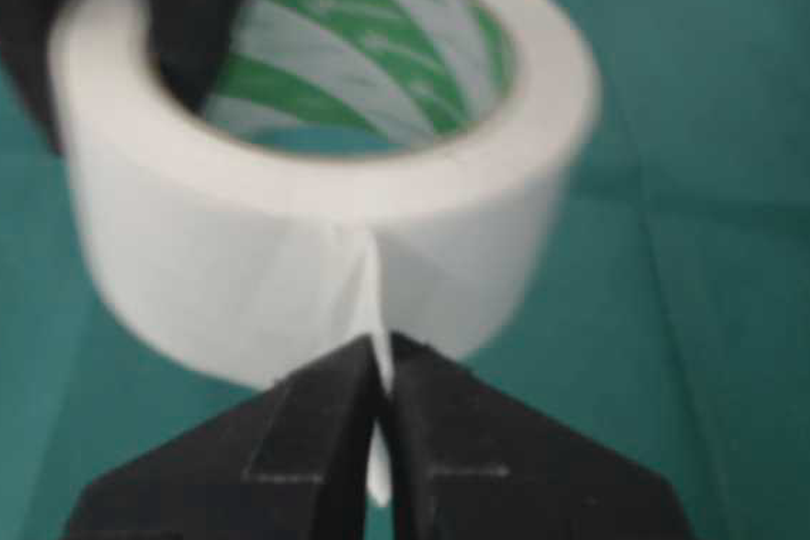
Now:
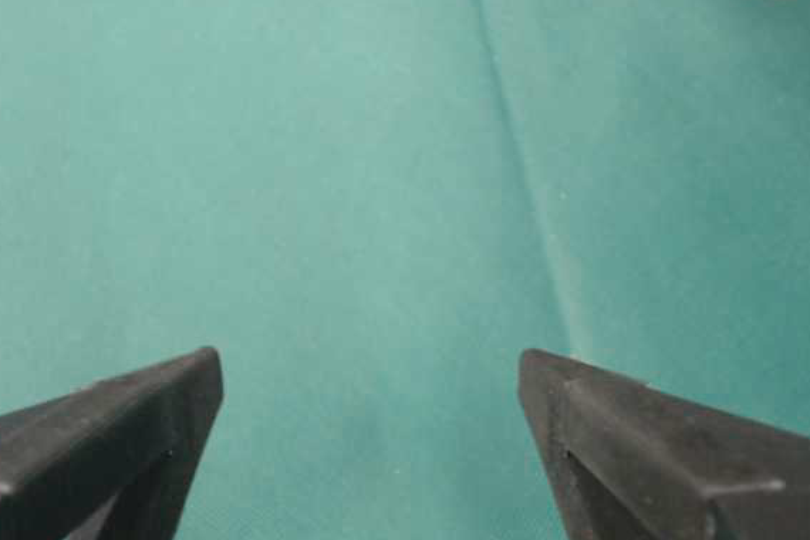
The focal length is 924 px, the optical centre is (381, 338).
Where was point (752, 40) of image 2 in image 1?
out of view
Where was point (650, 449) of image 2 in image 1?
on the gripper
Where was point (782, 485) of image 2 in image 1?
on the gripper
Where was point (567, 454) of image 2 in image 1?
on the gripper
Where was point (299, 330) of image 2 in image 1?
hidden
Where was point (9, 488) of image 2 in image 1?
on the gripper
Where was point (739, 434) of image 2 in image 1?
on the gripper
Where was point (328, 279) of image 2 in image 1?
hidden
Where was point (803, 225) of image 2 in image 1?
out of view
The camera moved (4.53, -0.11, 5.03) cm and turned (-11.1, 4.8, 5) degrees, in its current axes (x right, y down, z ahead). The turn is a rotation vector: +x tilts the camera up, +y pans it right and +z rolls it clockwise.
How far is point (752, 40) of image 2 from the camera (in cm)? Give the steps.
In image 1: out of view, so can't triangulate
Estimated depth ≈ 37.0 cm
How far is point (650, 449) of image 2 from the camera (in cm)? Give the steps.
In image 1: it moves with the camera, so can't triangulate
Estimated depth ≈ 10.0 cm
